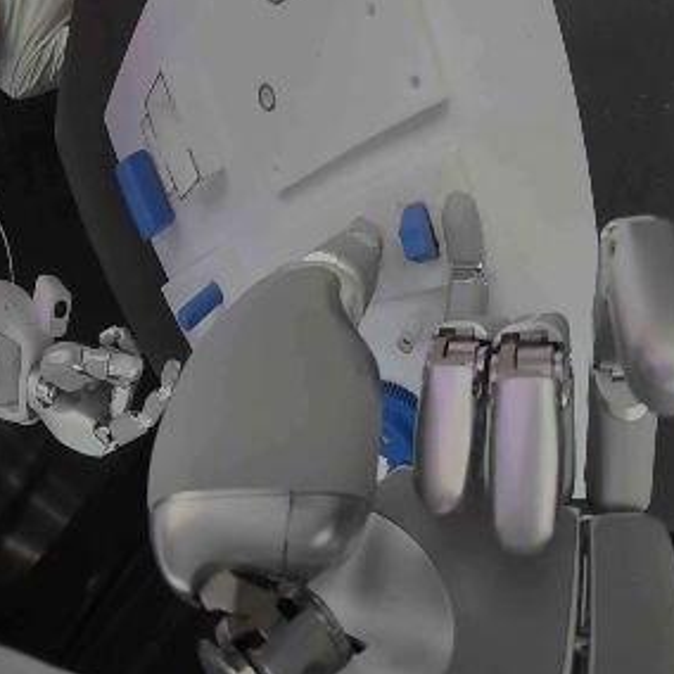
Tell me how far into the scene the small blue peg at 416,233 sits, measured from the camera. Somewhere near 12.8 centimeters.
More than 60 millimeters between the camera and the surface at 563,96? Yes.
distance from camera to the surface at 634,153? Around 8.1 centimeters.
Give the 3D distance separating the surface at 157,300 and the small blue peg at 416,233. Looks like 40.6 centimeters.
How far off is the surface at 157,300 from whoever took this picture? It's about 41.8 centimeters away.
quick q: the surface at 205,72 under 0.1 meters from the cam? No.
